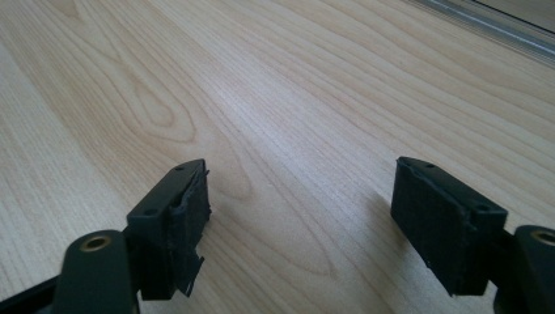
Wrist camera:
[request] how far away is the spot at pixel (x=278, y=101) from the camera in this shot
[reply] 13.3 centimetres
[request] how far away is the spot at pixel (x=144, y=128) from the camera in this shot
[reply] 12.5 centimetres
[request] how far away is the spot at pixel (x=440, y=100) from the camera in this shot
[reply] 13.3 centimetres
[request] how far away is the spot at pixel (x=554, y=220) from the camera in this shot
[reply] 10.5 centimetres
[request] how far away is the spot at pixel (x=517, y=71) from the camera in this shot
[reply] 14.3 centimetres
